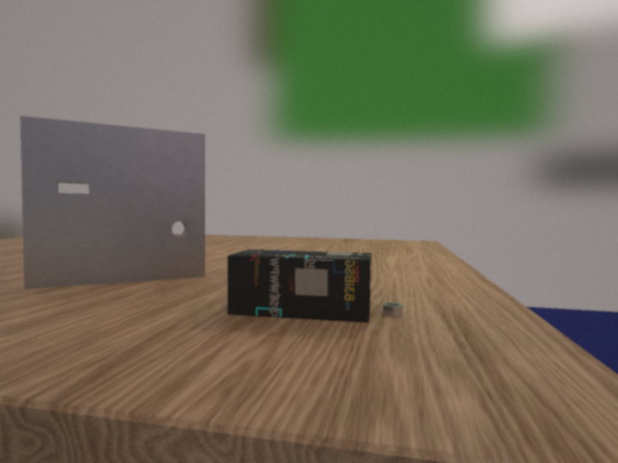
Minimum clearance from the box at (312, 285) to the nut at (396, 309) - 0.9 cm
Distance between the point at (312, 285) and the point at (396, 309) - 6.0 cm
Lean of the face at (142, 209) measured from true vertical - 0 deg
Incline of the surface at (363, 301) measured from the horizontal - 90 deg
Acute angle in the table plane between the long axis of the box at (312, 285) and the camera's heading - 81 deg
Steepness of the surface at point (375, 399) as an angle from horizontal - 0 deg
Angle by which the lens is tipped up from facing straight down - 87 deg
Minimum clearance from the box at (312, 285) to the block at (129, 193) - 12.3 cm
